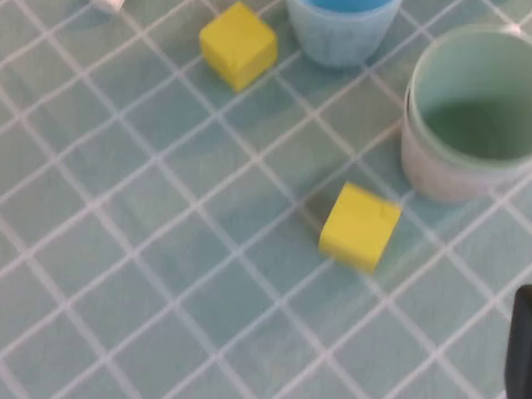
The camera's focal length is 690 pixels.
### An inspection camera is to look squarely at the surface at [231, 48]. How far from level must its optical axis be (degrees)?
About 88 deg.

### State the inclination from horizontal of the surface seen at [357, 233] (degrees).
About 0 deg.

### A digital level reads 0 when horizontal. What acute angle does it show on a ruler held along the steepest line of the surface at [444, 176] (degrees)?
About 83 deg.

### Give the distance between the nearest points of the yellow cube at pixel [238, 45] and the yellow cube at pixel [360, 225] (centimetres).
About 9.6 cm.

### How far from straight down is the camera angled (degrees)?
About 17 deg.

